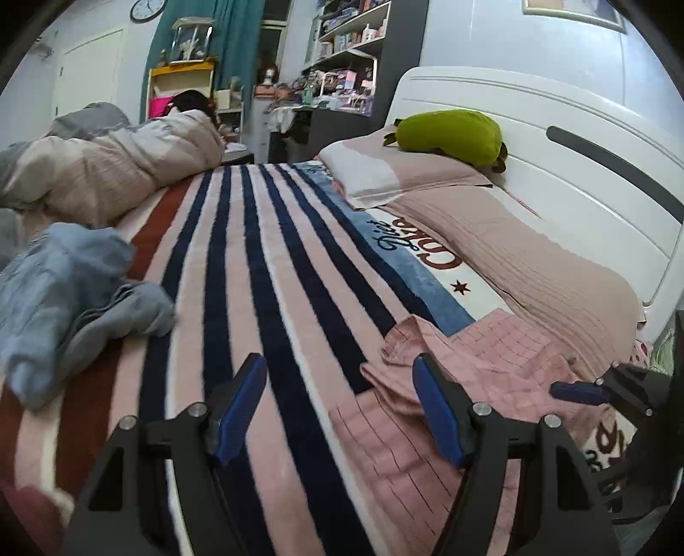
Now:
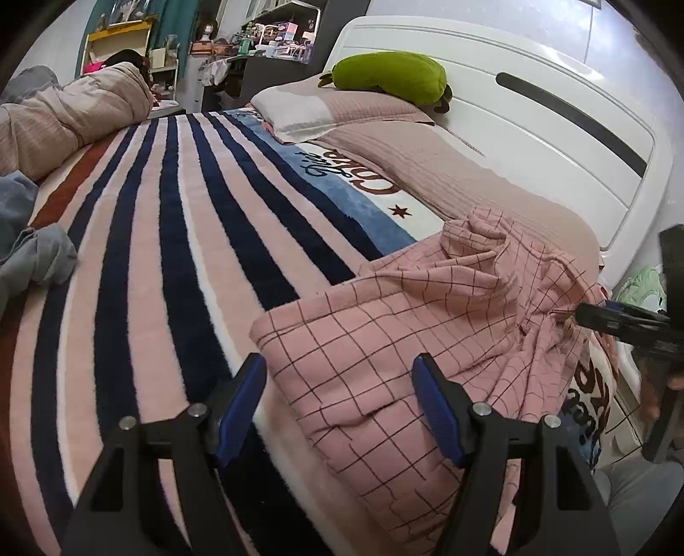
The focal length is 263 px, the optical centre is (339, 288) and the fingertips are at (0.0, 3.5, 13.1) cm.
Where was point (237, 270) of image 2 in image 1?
[325, 346]
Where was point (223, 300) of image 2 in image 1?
[315, 372]
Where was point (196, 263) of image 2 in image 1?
[290, 337]
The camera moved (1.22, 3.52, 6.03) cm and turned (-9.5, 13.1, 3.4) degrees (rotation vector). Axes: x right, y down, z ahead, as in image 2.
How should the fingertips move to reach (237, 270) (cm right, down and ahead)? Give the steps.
In image 1: (325, 346)
Lens distortion: too large to triangulate
Depth ~ 21.7 cm
Right of the camera ~ -8.9 cm
Down from the camera ~ -1.6 cm
Offset = (right, down, depth) - fingertips = (-8.9, -1.6, 21.7) - (0.0, 3.5, 13.1) = (-8.9, -5.1, 8.6) cm
Would closing now pinch that exact spot? no
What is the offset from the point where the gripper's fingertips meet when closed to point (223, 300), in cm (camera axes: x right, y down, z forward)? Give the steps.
In image 1: (315, 372)
Lens distortion: too large to triangulate
Depth ~ 18.8 cm
Right of the camera ~ -8.9 cm
Down from the camera ~ 1.0 cm
Offset = (right, down, depth) - fingertips = (-8.9, 1.0, 18.8) - (0.0, 3.5, 13.1) = (-8.9, -2.5, 5.7) cm
Would closing now pinch that exact spot? no
